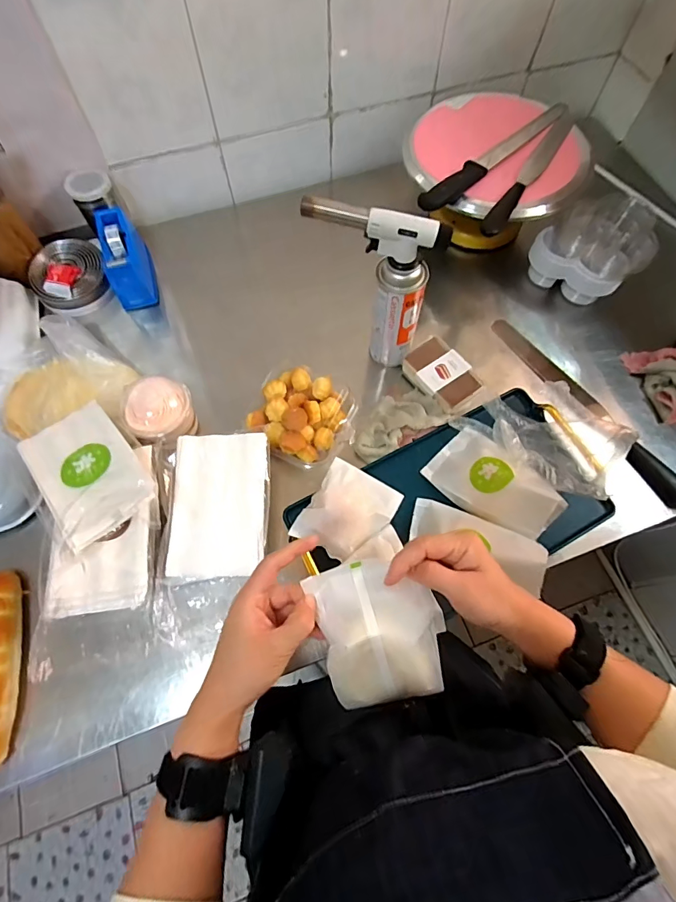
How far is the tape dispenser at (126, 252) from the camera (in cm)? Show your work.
Edge pixels: (115, 206), (139, 310)
Physical size ≈ 17.5 cm
Size in the image = √((139 − 115)² + (310 − 206)²) = 107 px
Focal length ≈ 420 px
Depth = focal length × physical size ÷ size in the image = 420 × 17.5 ÷ 107 = 68.7 cm
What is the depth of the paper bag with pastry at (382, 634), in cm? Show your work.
Edge pixels: (359, 561), (402, 699)
Physical size ≈ 12.0 cm
Size in the image = √((402 − 359)² + (699 − 561)²) = 145 px
Depth = focal length × physical size ÷ size in the image = 420 × 12.0 ÷ 145 = 34.8 cm
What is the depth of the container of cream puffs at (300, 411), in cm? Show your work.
Edge pixels: (325, 376), (276, 456)
Physical size ≈ 13.1 cm
Size in the image = √((325 − 276)² + (456 − 376)²) = 94 px
Depth = focal length × physical size ÷ size in the image = 420 × 13.1 ÷ 94 = 58.5 cm
